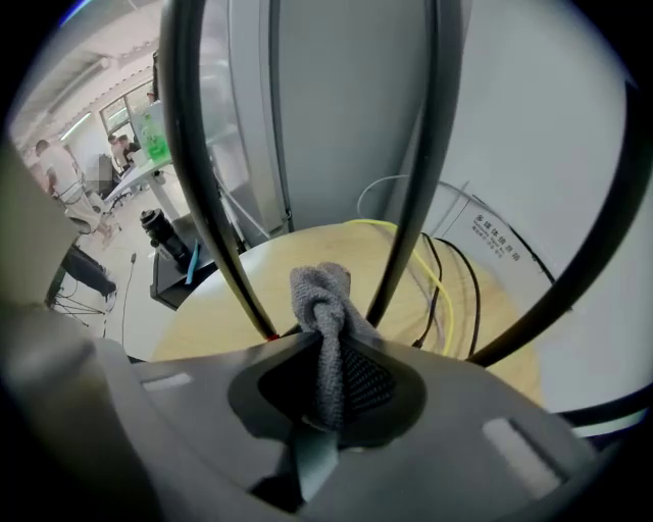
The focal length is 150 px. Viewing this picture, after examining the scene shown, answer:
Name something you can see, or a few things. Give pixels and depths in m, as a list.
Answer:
- bunched grey cloth (325, 307): 0.104 m

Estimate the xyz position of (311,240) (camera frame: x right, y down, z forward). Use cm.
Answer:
(-2.3, -2.8, 22.3)

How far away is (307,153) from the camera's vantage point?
8.91 inches

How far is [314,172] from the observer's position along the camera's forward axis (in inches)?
10.49

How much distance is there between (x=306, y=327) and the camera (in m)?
0.106

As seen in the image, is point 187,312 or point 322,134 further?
point 322,134

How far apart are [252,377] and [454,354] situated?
20.8 centimetres

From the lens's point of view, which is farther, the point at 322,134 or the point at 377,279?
the point at 322,134

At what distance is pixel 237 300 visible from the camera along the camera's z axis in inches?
6.45

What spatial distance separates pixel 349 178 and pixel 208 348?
0.412 metres

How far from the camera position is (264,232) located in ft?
0.912

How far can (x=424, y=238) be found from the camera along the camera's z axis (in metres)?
0.238

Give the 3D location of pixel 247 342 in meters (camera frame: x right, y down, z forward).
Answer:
(-0.083, 0.086, 0.139)

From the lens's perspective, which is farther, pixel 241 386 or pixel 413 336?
pixel 413 336

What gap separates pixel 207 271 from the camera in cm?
46.0

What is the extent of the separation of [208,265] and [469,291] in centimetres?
67.7

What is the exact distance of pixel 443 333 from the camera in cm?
14.7

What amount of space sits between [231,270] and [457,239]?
0.363 metres
